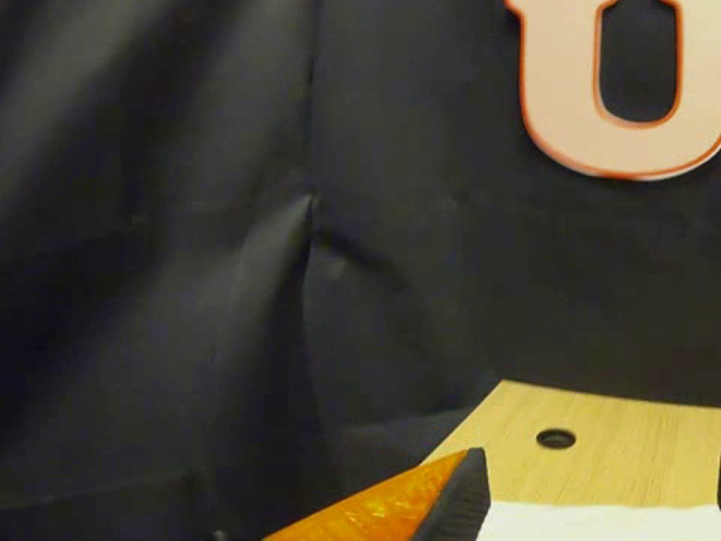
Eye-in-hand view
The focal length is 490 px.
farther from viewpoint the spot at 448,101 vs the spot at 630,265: the spot at 448,101
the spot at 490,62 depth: 56.7 centimetres
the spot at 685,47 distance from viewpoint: 39.2 centimetres
